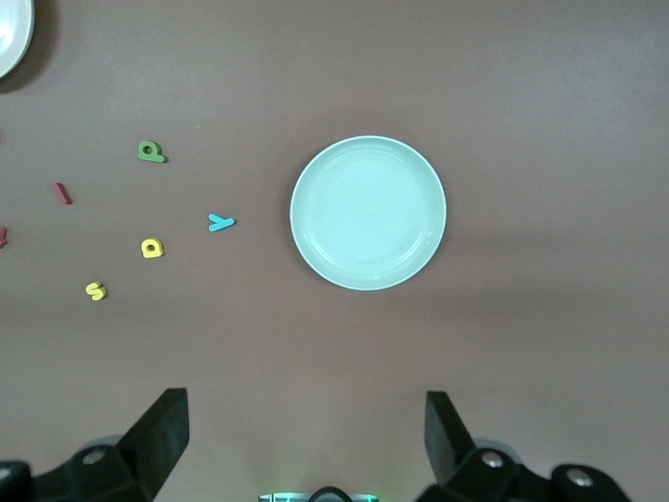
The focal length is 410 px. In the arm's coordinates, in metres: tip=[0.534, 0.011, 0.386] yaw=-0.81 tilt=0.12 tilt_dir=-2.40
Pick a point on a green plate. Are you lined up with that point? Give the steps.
Green plate: at (368, 212)
Spot straight below the gripper: (326, 229)
Gap right in the image ≈ 0.055 m
Gap up in the image ≈ 0.022 m
Image right, in the arm's axes = (cos(yaw), sin(yaw)) = (cos(-0.81), sin(-0.81)) = (0.689, -0.724)
Image up, in the arm's axes = (-sin(yaw), cos(yaw)) = (0.724, 0.689)
Move = gap right × image right + gap up × image up = 0.055 × (0.689, -0.724) + 0.022 × (0.724, 0.689) = (0.054, -0.025) m
Target = tip + move = (0.534, 0.011) + (0.054, -0.025) = (0.588, -0.014) m
Length of the move = √(0.054² + (-0.025)²) = 0.060 m
Lined up (within 0.02 m)? 0.060 ≥ 0.02, so no
